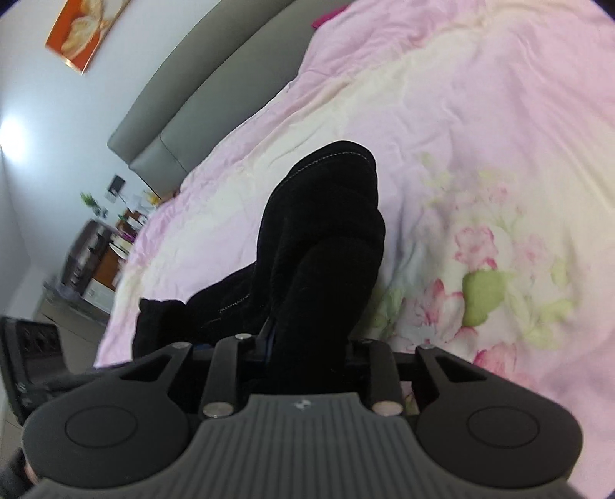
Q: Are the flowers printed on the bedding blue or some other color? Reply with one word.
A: Pink
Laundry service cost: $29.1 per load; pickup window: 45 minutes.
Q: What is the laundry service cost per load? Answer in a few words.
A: $29.1 per load
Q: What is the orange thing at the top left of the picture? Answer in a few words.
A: A picture on the wall
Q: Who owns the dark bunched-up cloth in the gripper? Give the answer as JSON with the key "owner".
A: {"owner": "can't tell from the photo"}
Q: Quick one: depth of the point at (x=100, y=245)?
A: 1.658 meters
